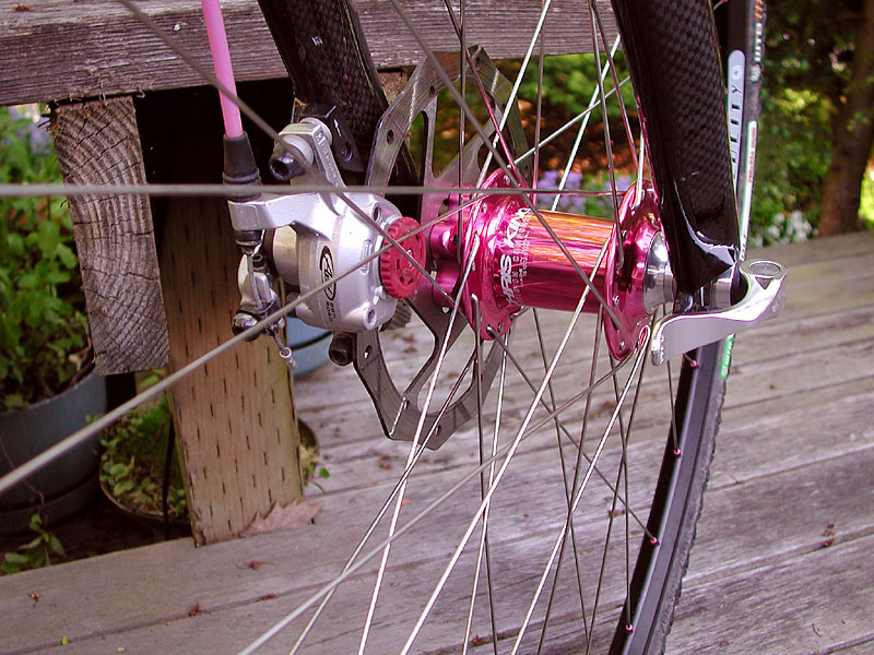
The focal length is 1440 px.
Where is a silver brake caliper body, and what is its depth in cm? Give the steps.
Pixel: (322, 240)
Opposite edges: (283, 131), (355, 330)
Size in the image = sqrt((355 - 283)**2 + (330 - 131)**2) = 212 px
Actual size ~ 7.6 cm
Depth = focal length * actual size / size in the image = 1440 * 7.6 / 212 = 51.6 cm
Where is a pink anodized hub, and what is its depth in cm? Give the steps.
Pixel: (543, 263)
Opposite edges: (432, 254), (646, 268)
Size in the image = sqrt((646 - 432)**2 + (268 - 254)**2) = 214 px
Actual size ~ 8.4 cm
Depth = focal length * actual size / size in the image = 1440 * 8.4 / 214 = 56.5 cm
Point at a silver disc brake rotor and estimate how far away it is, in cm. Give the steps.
Pixel: (422, 300)
Opposite edges: (412, 438), (451, 55)
Size in the image = sqrt((451 - 412)**2 + (438 - 55)**2) = 385 px
Actual size ~ 15.2 cm
Depth = focal length * actual size / size in the image = 1440 * 15.2 / 385 = 56.9 cm
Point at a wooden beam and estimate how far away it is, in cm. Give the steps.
Pixel: (199, 322)
Opposite edges: (186, 90), (241, 528)
Size in the image = sqrt((241 - 186)**2 + (528 - 90)**2) = 441 px
Actual size ~ 22.3 cm
Depth = focal length * actual size / size in the image = 1440 * 22.3 / 441 = 72.8 cm
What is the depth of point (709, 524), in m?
0.761
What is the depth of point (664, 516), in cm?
67.0
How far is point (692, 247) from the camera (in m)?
0.550
